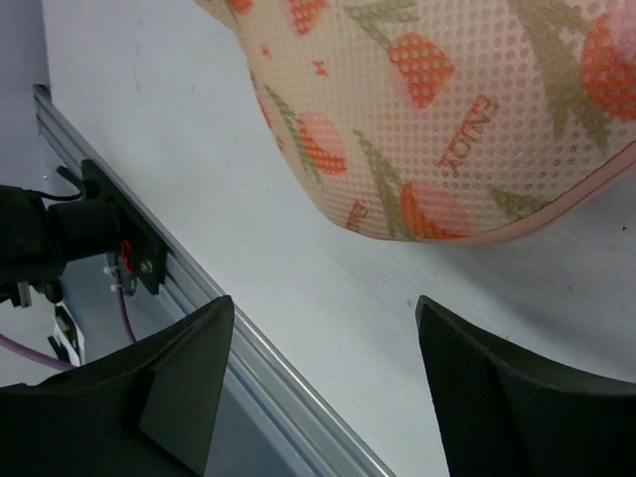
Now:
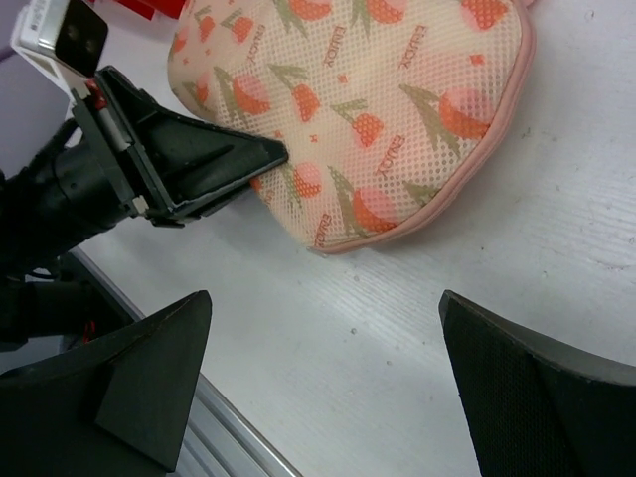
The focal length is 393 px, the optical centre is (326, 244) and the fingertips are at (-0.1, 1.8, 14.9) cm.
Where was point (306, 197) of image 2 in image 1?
[326, 173]
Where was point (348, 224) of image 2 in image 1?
[393, 226]
